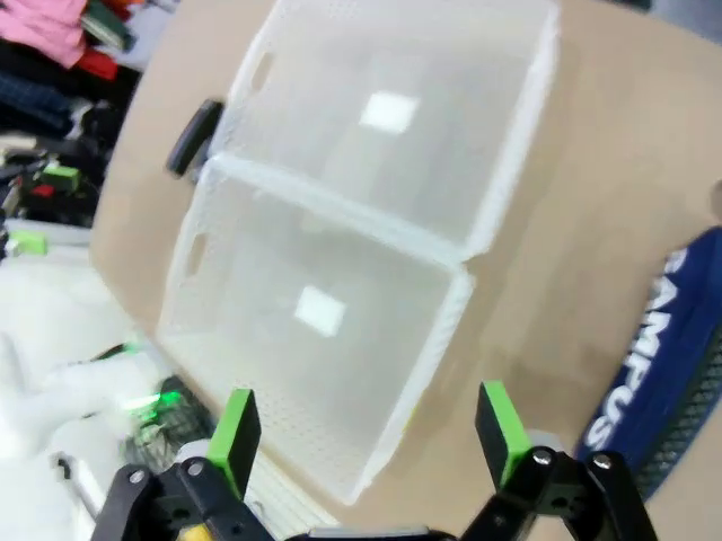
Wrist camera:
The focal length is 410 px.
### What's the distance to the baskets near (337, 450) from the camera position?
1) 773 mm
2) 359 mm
2) 359 mm

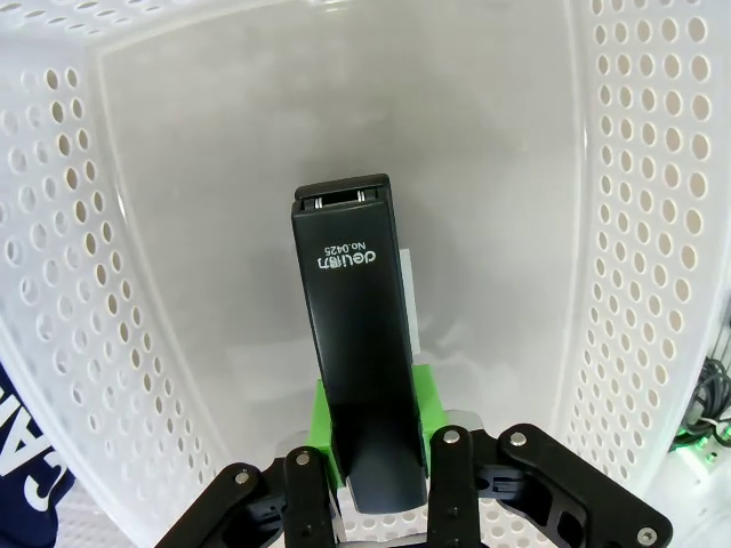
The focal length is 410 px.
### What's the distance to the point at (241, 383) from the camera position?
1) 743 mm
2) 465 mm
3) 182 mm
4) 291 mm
3) 182 mm

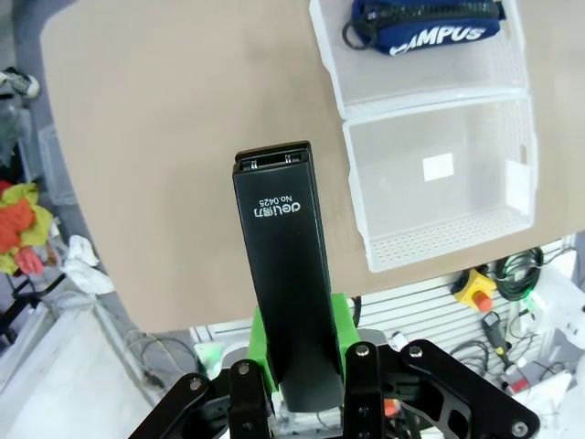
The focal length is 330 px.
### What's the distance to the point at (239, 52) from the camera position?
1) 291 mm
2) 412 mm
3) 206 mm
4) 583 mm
2) 412 mm

